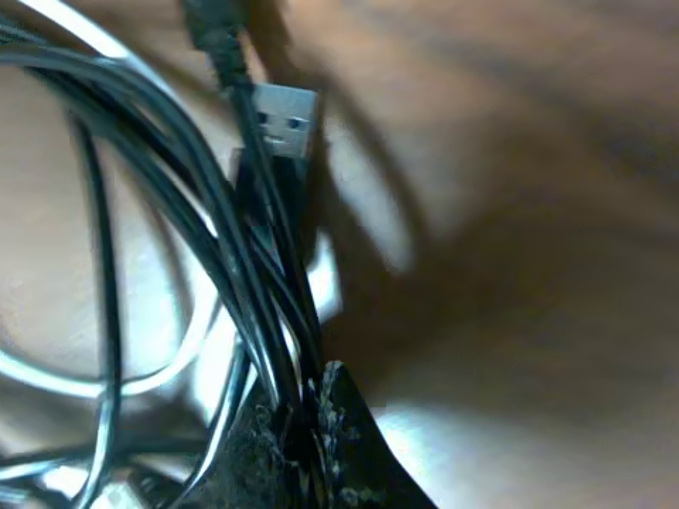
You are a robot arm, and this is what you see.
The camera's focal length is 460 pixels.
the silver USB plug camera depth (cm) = 8.9
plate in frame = False
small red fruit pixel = Not visible
